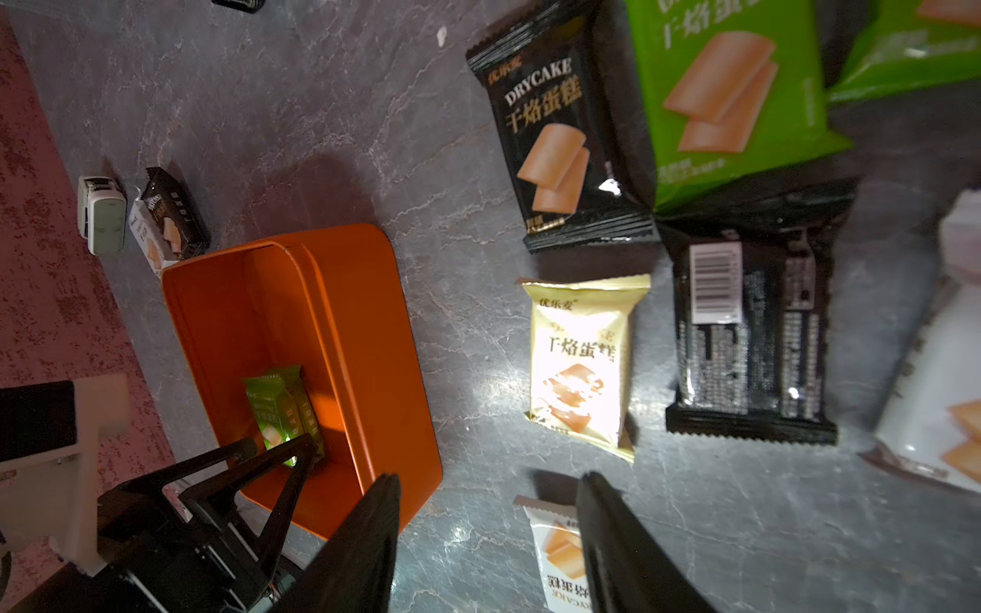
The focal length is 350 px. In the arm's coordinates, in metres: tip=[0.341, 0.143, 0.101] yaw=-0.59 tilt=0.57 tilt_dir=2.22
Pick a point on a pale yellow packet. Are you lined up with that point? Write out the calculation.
Pale yellow packet: at (580, 313)
Where the gripper would land: (572, 376)
Error right in the image: about 0.001 m
Error up in the image: about 0.029 m
Image right, in the arm's axes = (cos(yaw), sin(yaw)) = (cos(-0.59), sin(-0.59)) = (0.831, -0.556)
Image up, in the arm's axes = (-sin(yaw), cos(yaw)) = (0.556, 0.831)
Move = error right * image right + error up * image up = 0.001 * (0.831, -0.556) + 0.029 * (0.556, 0.831) = (0.017, 0.024) m
Target = tip + move = (0.341, 0.143) + (0.017, 0.024) = (0.358, 0.167) m
Length of the move = sqrt(0.017^2 + 0.024^2) = 0.029 m
Lined up (within 0.02 m)? 0.029 >= 0.02, so no
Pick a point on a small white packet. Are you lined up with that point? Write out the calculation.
Small white packet: at (553, 520)
Where the gripper would land: (572, 376)
Error right in the image: about -0.005 m
Error up in the image: about -0.083 m
Image right, in the arm's axes = (cos(yaw), sin(yaw)) = (cos(-0.59), sin(-0.59)) = (0.831, -0.556)
Image up, in the arm's axes = (-sin(yaw), cos(yaw)) = (0.556, 0.831)
Move = error right * image right + error up * image up = -0.005 * (0.831, -0.556) + (-0.083) * (0.556, 0.831) = (-0.050, -0.066) m
Target = tip + move = (0.341, 0.143) + (-0.050, -0.066) = (0.291, 0.077) m
Length of the move = sqrt((-0.050)^2 + (-0.066)^2) = 0.083 m
Lined up (within 0.02 m)? 0.083 >= 0.02, so no
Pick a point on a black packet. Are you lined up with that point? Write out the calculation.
Black packet: at (751, 252)
Where the gripper would land: (572, 376)
Error right in the image: about 0.055 m
Error up in the image: about 0.058 m
Image right, in the arm's axes = (cos(yaw), sin(yaw)) = (cos(-0.59), sin(-0.59)) = (0.831, -0.556)
Image up, in the arm's axes = (-sin(yaw), cos(yaw)) = (0.556, 0.831)
Move = error right * image right + error up * image up = 0.055 * (0.831, -0.556) + 0.058 * (0.556, 0.831) = (0.078, 0.018) m
Target = tip + move = (0.341, 0.143) + (0.078, 0.018) = (0.419, 0.161) m
Length of the move = sqrt(0.078^2 + 0.018^2) = 0.080 m
Lined up (within 0.02 m)? 0.080 >= 0.02, so no
